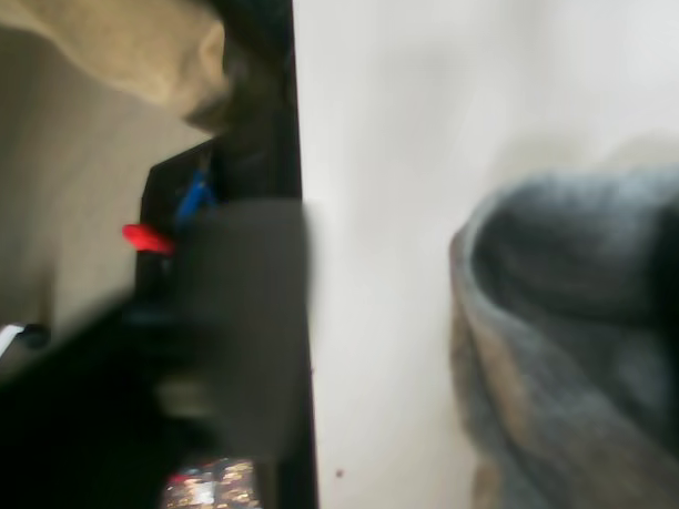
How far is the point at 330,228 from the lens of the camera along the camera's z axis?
8.07 inches

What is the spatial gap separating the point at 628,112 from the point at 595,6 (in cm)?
3.6

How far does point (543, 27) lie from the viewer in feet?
0.557

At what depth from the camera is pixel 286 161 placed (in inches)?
26.78

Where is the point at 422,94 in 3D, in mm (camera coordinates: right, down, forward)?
(27, -50, 193)

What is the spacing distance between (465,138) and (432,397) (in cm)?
7.6

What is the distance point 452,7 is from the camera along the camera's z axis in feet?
0.641

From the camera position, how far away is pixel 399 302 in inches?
7.01

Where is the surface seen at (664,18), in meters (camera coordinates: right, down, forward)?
(0.083, -0.062, 0.145)

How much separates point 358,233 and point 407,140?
3.3 cm

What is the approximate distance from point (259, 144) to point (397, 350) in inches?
22.58

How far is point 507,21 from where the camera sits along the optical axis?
179 millimetres

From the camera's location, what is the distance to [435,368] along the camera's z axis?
0.165m

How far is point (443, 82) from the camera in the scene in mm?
189

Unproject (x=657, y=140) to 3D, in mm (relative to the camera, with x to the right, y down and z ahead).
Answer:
(77, -28, 137)

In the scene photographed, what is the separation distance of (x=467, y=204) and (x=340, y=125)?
64 mm

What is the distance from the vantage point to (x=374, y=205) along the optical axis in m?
0.195
